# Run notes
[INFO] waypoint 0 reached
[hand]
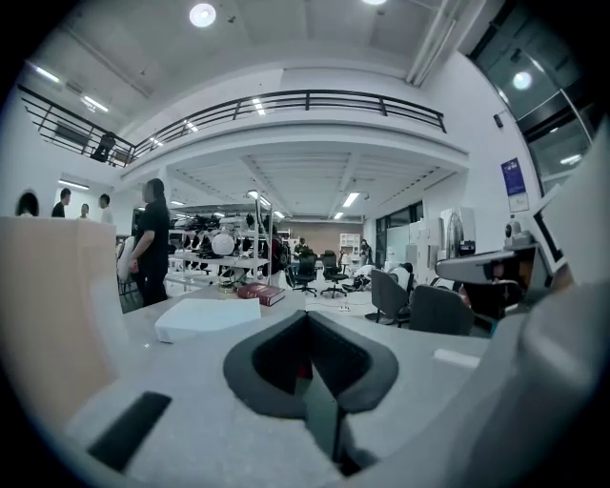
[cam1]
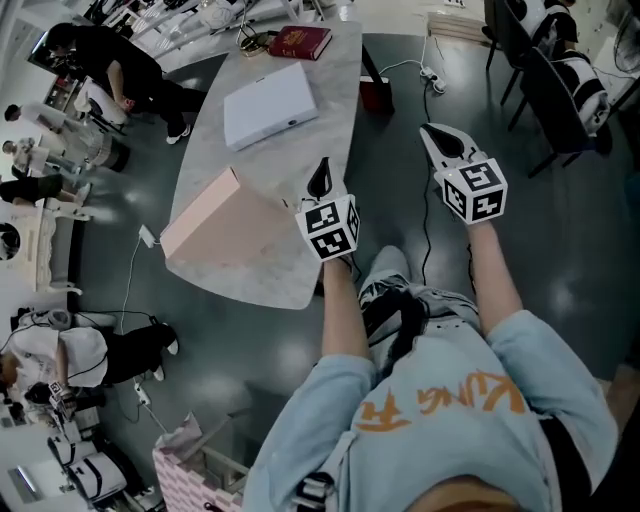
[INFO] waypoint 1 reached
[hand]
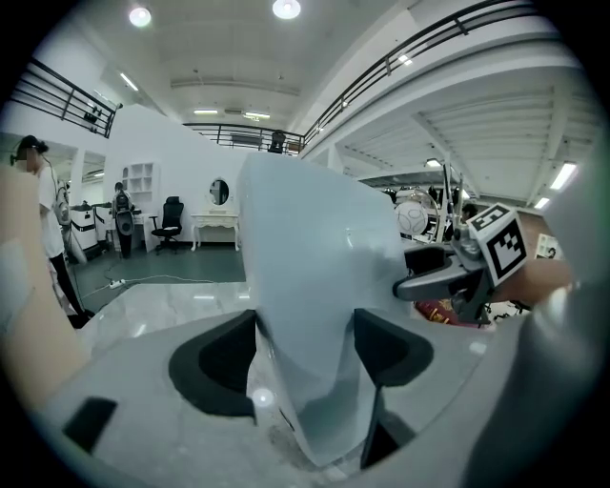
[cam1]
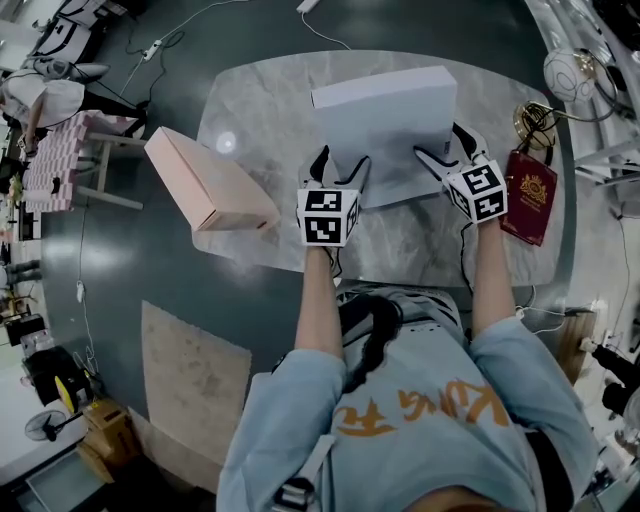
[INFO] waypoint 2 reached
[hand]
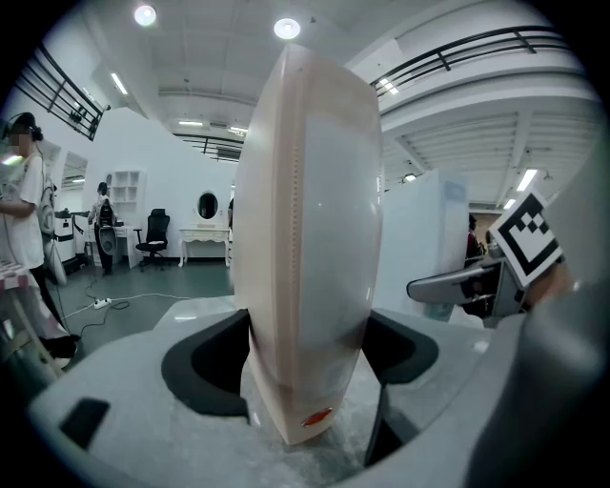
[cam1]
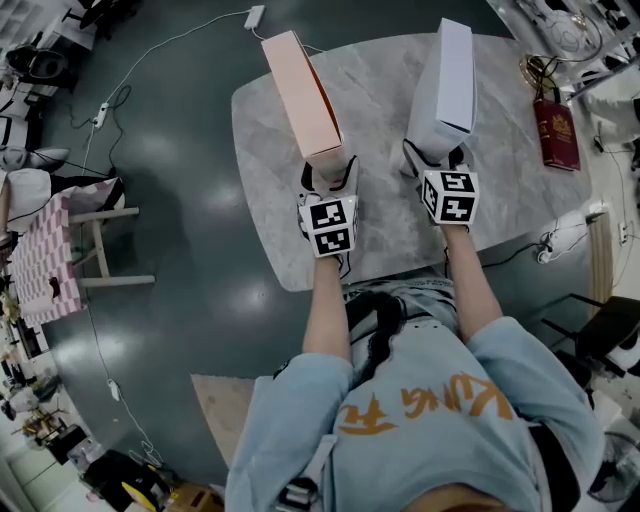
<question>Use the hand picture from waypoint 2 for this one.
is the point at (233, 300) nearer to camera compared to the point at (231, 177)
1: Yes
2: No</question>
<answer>1</answer>
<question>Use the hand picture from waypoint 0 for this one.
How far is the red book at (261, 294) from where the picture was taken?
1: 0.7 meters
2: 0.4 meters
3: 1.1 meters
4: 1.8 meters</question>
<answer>1</answer>
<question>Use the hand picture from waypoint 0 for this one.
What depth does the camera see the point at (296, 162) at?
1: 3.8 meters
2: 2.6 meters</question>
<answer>2</answer>
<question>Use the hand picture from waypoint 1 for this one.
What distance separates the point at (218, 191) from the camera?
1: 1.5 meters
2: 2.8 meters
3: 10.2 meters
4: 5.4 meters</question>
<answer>2</answer>
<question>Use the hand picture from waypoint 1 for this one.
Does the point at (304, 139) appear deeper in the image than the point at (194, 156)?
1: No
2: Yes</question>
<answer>2</answer>
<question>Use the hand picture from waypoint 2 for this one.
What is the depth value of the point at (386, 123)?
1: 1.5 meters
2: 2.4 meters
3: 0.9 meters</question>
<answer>1</answer>
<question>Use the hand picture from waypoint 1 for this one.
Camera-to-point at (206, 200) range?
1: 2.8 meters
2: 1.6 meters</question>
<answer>1</answer>
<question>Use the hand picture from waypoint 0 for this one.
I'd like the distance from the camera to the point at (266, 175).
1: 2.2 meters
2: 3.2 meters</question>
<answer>2</answer>
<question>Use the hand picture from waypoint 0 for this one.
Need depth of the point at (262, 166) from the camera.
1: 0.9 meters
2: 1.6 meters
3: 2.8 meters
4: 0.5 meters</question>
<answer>3</answer>
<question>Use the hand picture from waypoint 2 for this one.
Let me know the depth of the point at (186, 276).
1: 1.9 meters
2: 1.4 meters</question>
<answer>1</answer>
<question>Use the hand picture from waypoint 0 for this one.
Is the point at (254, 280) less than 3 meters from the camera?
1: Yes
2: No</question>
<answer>1</answer>
